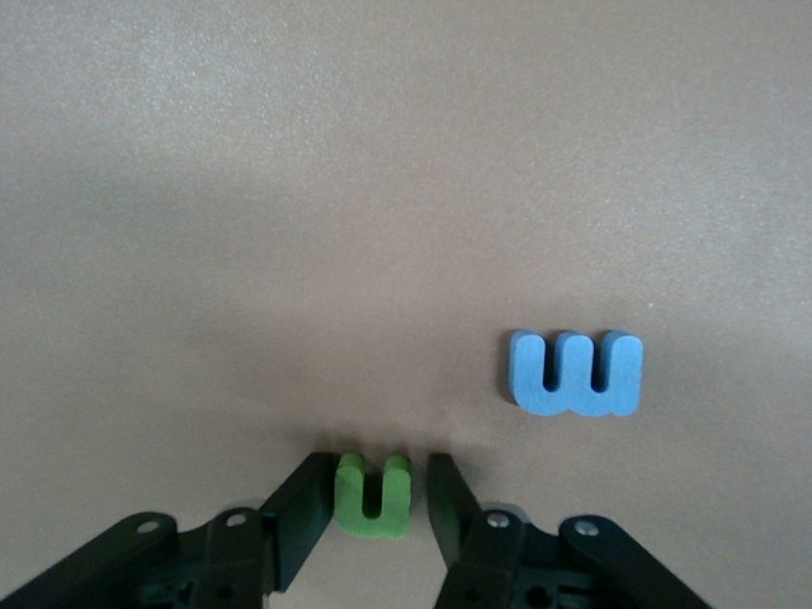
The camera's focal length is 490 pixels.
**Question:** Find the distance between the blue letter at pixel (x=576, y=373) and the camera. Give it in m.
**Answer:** around 0.139 meters

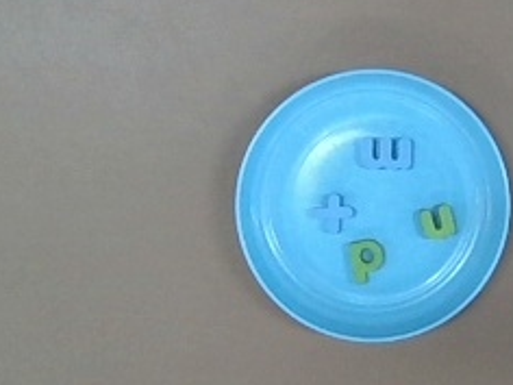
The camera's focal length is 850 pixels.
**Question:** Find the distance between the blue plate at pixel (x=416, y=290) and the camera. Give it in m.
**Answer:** around 0.638 meters

